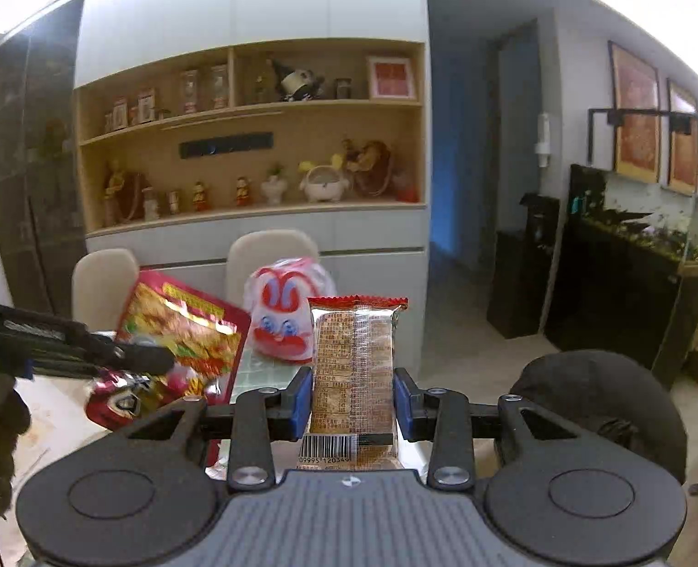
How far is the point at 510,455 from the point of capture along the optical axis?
0.207 feet

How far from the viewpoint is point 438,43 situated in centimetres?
248.3

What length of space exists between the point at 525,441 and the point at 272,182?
5.443 ft

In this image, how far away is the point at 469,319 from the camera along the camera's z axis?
2.494 m

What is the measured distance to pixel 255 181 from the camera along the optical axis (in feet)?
5.245

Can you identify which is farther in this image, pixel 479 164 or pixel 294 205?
pixel 479 164

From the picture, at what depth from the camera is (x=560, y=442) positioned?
0.059m

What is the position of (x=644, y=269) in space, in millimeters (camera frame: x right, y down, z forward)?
(1532, -88, 1272)

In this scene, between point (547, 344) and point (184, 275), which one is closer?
point (184, 275)

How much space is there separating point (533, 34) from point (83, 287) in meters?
3.315

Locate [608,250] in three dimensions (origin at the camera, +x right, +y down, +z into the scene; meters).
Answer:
(1.482, -0.203, 1.532)

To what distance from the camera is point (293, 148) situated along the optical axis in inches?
61.84

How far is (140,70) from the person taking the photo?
1.148 metres

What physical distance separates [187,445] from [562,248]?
94.42 inches

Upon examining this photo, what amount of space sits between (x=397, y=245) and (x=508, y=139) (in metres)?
1.930

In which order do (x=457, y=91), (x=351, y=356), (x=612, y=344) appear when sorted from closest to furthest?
(x=351, y=356) → (x=612, y=344) → (x=457, y=91)

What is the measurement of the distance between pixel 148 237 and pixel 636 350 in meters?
2.546

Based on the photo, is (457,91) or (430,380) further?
(457,91)

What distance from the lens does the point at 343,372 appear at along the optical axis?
0.415ft

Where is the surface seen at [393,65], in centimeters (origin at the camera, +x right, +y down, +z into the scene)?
(20.3, -101.1, 134.0)

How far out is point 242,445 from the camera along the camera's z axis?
2.54 inches

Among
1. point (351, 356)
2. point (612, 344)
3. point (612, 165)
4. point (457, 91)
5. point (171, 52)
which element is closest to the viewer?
point (351, 356)

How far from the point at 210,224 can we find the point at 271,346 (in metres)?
0.935
